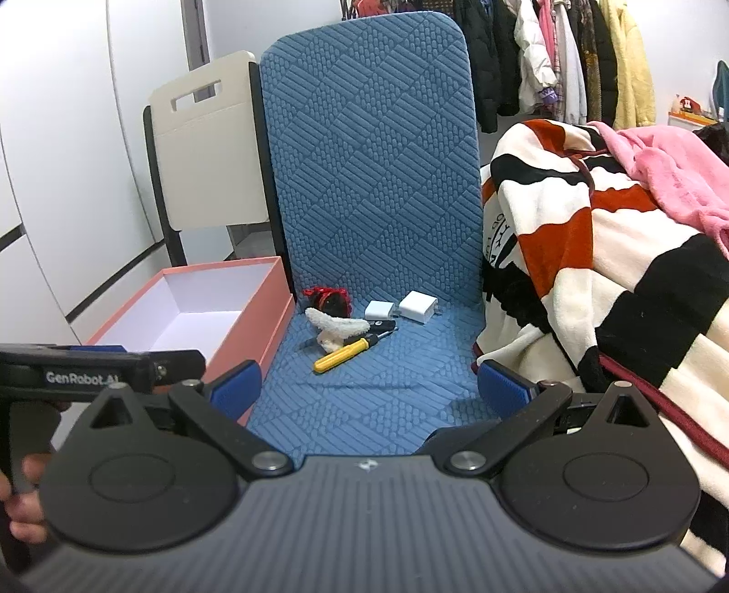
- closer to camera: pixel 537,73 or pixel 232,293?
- Going with pixel 232,293.
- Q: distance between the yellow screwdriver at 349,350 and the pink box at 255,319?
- Roughly 152 mm.
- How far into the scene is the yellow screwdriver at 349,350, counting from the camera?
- 519 mm.
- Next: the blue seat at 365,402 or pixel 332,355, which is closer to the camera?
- The closer one is the blue seat at 365,402.
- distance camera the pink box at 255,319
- I'd estimate 494 mm.
